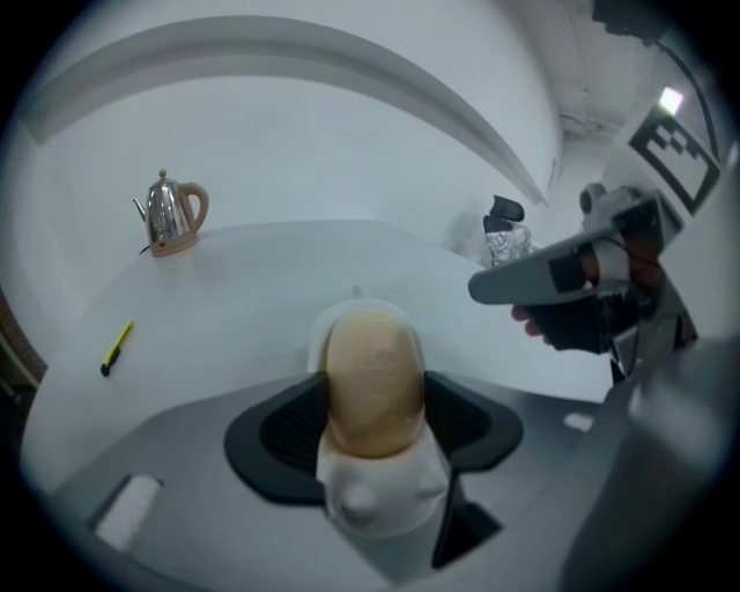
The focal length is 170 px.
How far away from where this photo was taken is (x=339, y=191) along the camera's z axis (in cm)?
67.1

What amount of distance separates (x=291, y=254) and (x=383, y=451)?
36.9cm

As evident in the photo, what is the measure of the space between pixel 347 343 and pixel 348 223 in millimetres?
665

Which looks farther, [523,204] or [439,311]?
[523,204]

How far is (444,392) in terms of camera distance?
68mm

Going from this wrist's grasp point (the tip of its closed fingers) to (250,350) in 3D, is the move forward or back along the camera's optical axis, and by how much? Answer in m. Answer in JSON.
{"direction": "forward", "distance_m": 0.041}

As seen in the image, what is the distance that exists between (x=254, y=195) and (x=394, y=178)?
0.621 metres

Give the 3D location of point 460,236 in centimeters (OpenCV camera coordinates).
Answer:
(73.0, -45.3, 130.8)

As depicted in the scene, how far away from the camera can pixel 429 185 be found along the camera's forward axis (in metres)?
0.879

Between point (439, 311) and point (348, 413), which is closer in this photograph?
point (348, 413)

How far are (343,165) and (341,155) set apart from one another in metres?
0.043

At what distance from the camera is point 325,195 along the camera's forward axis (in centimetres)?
65.4

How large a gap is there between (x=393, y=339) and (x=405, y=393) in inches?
1.16

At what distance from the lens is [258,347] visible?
156 mm

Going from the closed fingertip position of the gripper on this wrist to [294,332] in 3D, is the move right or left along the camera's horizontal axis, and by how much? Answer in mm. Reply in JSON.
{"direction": "left", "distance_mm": 95}

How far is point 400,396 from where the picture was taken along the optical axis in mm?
82

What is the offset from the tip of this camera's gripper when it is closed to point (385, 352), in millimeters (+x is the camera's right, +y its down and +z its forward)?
(-1, -22, -24)

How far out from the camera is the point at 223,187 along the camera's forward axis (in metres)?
0.438

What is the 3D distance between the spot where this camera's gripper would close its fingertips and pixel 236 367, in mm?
139

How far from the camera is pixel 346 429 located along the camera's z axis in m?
0.082

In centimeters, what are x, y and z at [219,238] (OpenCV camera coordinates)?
(-45.6, -15.8, 41.2)

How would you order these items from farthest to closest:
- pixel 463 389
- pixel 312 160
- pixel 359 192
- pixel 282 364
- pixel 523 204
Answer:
pixel 523 204 > pixel 359 192 > pixel 312 160 > pixel 282 364 > pixel 463 389

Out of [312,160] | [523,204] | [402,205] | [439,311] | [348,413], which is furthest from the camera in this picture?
[523,204]

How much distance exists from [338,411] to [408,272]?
303 mm

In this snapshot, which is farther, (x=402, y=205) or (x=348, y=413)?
(x=402, y=205)

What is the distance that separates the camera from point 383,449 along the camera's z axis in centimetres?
8.0

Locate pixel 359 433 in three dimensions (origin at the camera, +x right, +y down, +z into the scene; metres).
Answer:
(-0.007, 0.078, 0.081)
